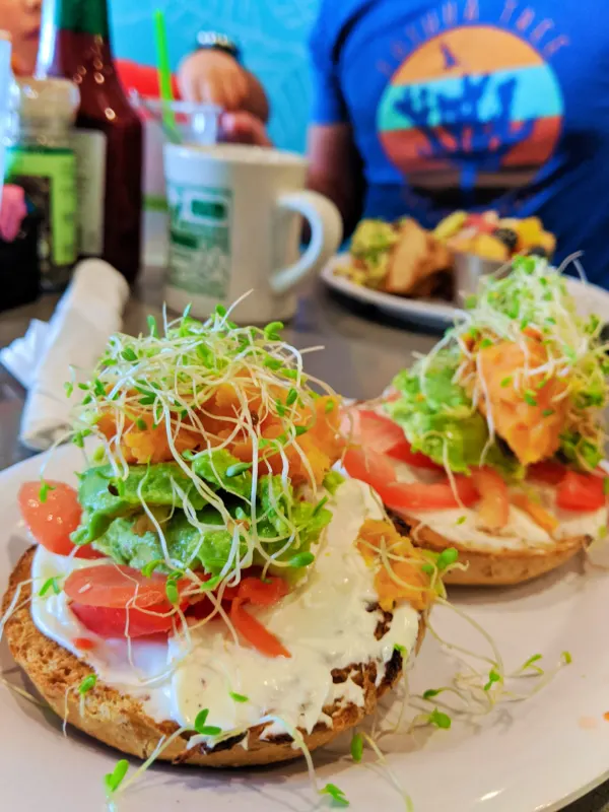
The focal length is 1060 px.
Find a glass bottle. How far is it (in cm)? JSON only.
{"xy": [47, 170], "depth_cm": 58.4}
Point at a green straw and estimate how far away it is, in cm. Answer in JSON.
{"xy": [164, 71], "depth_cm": 73.6}
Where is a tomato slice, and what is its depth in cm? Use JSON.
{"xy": [121, 601], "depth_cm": 33.7}
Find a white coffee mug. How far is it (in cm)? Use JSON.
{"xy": [242, 229], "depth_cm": 58.1}
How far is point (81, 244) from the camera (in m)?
0.641
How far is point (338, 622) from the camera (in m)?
0.343
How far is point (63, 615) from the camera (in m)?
0.345
